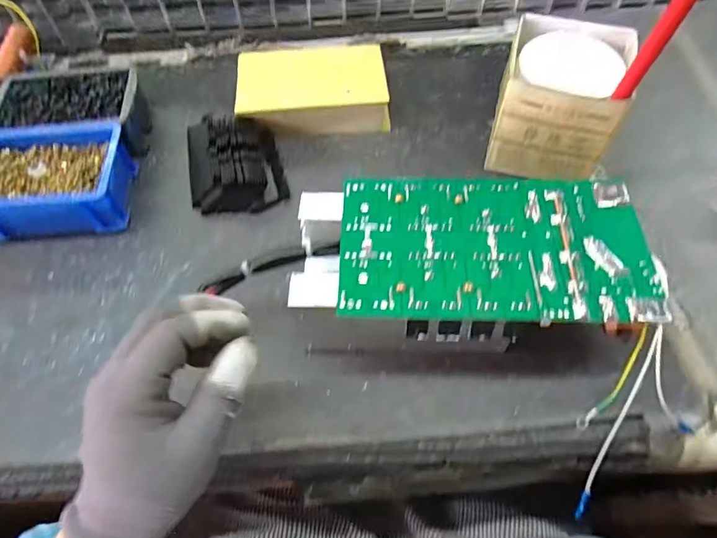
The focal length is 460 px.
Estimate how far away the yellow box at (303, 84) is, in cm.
53.2
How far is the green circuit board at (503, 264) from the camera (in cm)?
34.7
